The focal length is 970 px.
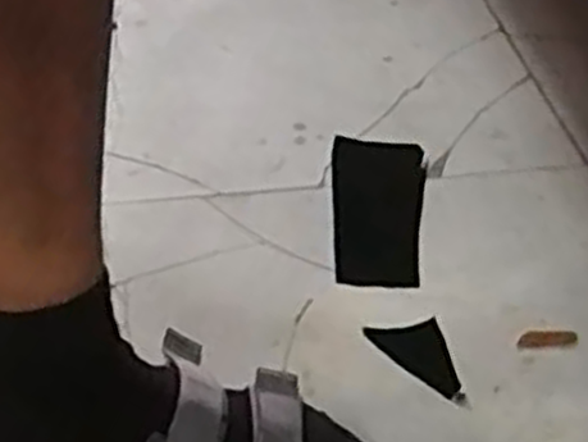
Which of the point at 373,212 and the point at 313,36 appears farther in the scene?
the point at 313,36

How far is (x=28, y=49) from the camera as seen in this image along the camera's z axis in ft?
1.18

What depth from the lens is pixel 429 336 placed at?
0.65 metres

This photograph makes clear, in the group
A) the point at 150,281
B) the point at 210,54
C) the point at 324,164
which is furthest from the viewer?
the point at 210,54

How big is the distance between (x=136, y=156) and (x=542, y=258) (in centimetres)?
33.1

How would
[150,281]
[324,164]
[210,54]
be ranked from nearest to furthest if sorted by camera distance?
[150,281], [324,164], [210,54]

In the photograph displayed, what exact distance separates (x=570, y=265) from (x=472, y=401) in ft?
0.52

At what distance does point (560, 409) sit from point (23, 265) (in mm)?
348

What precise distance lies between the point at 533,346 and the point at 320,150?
25.7 cm

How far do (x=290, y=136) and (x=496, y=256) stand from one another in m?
0.21

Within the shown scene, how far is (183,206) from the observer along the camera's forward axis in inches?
29.26

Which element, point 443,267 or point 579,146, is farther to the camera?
point 579,146

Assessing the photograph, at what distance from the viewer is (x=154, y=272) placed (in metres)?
0.69

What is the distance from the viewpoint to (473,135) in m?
0.82

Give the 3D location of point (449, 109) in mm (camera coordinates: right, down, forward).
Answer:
(138, -99, 854)

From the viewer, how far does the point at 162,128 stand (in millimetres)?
820

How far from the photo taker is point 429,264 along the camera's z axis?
70.2 cm

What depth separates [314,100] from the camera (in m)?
0.86

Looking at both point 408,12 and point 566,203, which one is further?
point 408,12

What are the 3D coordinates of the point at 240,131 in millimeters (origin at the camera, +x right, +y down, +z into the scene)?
(-46, -76, 824)

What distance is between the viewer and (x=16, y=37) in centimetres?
35.4

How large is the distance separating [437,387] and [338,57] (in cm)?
40.6

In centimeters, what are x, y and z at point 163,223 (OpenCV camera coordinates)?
(-9.8, 0.2, 73.2)
